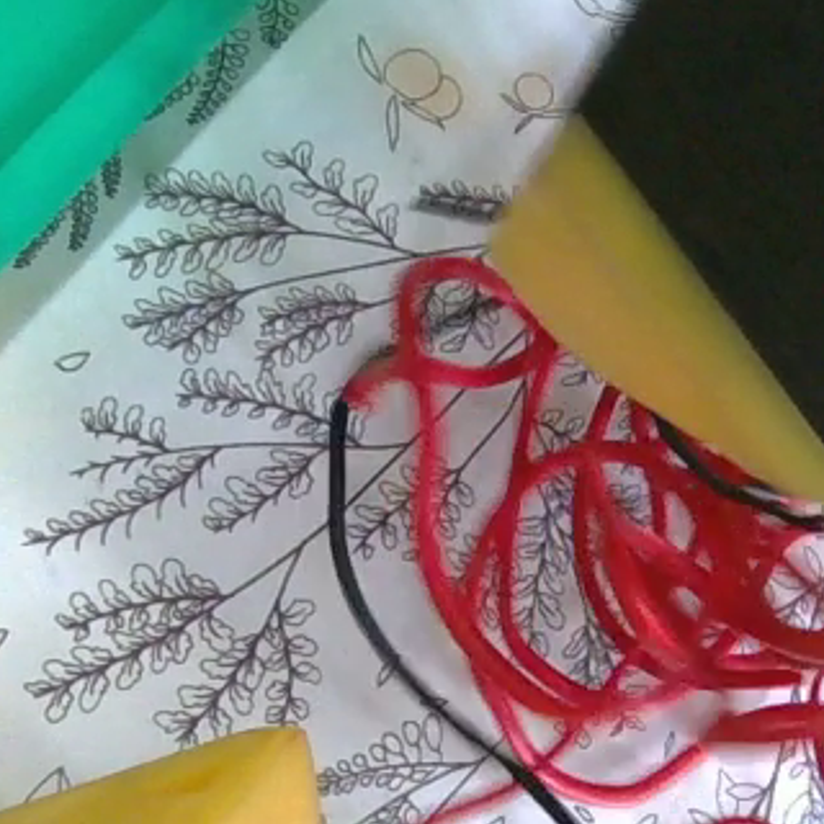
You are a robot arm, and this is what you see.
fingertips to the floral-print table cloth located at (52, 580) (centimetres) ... 7.7
